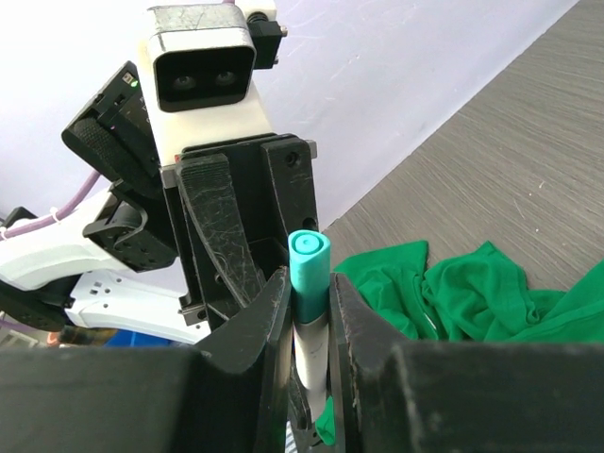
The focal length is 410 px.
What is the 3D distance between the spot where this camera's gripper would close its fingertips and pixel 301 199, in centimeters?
5.5

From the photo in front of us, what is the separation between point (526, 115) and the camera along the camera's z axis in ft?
1.852

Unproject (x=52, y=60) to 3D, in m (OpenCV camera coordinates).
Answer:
(-0.339, -0.226, 0.567)

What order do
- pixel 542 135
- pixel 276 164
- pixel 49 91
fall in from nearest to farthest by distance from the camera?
pixel 276 164
pixel 542 135
pixel 49 91

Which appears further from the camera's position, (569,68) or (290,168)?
(569,68)

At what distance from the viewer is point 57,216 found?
0.368 m

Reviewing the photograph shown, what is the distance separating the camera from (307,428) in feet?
0.535

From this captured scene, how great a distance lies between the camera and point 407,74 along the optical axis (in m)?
0.683

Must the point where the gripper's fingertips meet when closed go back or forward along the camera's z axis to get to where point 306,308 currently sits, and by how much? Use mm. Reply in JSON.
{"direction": "back", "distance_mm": 24}

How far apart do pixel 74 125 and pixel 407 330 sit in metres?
0.365

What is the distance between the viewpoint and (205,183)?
0.178 m

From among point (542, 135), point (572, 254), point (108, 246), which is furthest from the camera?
point (542, 135)

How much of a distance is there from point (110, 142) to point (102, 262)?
0.160 metres

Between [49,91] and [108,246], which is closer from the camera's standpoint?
[108,246]

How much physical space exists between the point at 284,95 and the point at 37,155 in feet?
1.268

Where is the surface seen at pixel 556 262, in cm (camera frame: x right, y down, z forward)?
(26.8, 3.8, 41.6)

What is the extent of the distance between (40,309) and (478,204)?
54.1cm

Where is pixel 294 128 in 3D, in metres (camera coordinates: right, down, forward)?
(-0.011, -0.165, 0.693)

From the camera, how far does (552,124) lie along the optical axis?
1.717 feet

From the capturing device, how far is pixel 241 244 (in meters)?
0.182

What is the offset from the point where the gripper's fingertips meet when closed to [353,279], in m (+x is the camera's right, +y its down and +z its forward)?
(0.072, 0.057, 0.439)

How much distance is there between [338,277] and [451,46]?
672 millimetres

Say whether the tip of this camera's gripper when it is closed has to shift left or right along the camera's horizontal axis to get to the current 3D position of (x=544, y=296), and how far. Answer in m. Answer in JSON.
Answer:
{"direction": "right", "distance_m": 0.234}

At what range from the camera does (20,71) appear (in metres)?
0.566

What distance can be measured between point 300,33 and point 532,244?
44.0cm

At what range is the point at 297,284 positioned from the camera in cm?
12.0
